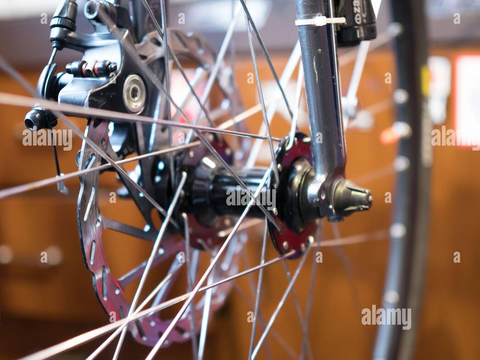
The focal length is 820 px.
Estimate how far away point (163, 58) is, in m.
0.434
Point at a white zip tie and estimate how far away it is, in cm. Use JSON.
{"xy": [320, 21], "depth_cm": 39.4}
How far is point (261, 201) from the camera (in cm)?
42.8
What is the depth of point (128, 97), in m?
0.397
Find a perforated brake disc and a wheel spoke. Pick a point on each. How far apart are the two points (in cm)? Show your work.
Perforated brake disc: at (154, 187), depth ≈ 43.5 cm
Wheel spoke: at (192, 295), depth ≈ 40.3 cm
Difference across the image ≈ 5.9 cm
Depth difference = 43.5 - 40.3 = 3.2 cm
Straight-line distance = √(difference across the image² + depth difference²) = √(5.9² + 3.2²) = 6.7 cm
